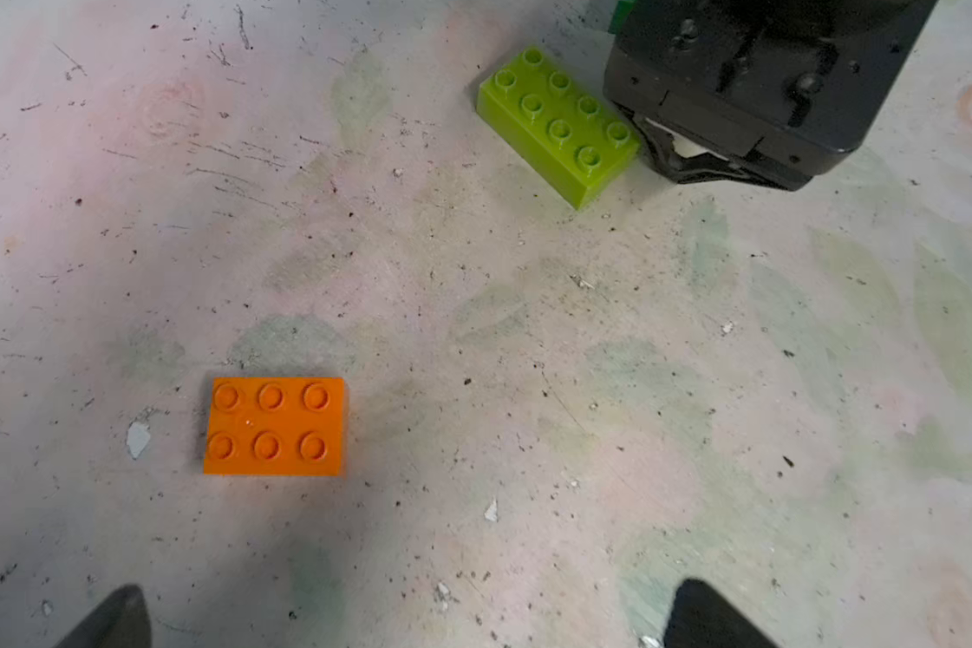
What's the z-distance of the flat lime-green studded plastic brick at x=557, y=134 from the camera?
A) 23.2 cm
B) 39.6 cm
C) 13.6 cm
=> A) 23.2 cm
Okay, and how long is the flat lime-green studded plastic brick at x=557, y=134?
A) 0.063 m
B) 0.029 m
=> A) 0.063 m
